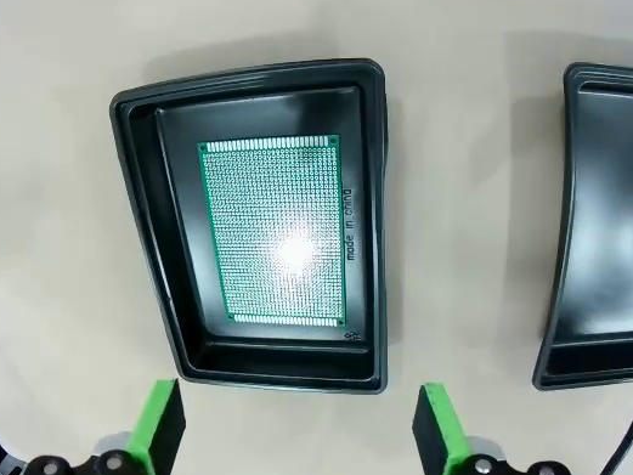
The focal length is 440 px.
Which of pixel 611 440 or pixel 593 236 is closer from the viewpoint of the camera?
pixel 593 236

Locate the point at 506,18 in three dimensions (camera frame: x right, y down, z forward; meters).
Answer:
(0.097, -0.112, 0.189)

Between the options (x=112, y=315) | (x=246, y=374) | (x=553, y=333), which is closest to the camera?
(x=553, y=333)

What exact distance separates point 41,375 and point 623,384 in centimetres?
51.2

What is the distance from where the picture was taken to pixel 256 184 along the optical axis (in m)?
0.24

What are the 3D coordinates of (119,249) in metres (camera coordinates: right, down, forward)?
(-0.133, 0.007, 0.274)

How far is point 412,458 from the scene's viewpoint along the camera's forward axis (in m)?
0.32

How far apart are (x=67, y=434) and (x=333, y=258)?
36.5cm

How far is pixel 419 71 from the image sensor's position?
207 millimetres

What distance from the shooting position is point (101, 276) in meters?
0.28

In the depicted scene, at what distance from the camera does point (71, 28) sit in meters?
0.22

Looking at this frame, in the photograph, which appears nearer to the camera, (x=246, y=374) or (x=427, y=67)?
(x=427, y=67)

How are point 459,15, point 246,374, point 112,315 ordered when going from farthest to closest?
point 112,315 > point 246,374 > point 459,15

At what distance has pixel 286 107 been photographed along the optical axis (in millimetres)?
222

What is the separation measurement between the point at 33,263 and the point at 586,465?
1.654 ft

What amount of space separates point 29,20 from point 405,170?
257 mm

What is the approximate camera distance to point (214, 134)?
23.3cm

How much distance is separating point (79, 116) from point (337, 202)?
17.0 centimetres

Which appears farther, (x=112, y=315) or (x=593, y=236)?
(x=112, y=315)

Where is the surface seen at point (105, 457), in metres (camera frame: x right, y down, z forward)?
(-0.050, 0.052, 0.085)

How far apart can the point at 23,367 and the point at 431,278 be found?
38.3cm

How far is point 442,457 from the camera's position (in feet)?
0.32

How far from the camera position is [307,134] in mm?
227
